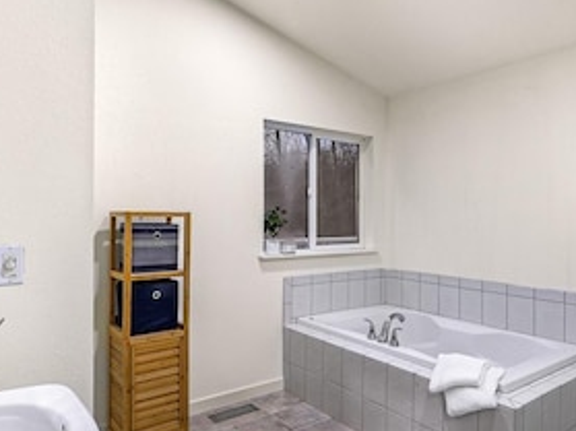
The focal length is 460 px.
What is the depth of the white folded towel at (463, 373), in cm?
220.3
